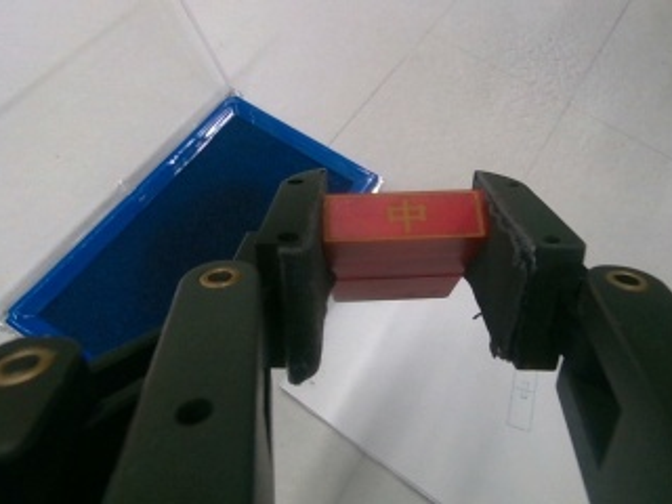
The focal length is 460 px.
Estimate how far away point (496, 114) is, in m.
0.247
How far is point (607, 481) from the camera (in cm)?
6.6
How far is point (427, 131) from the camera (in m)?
0.237
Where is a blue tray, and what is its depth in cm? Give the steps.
Position in the image: (177, 225)
Edge pixels: (14, 327), (307, 139)
Apparent size = sqrt((307 - 14)**2 + (327 - 139)**2) = 348 px
Real size ~ 13.6 cm
Distance = focal length * real size / apparent size = 460 * 13.6 / 348 = 18.0 cm
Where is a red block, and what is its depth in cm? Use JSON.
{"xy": [402, 236], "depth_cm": 9.8}
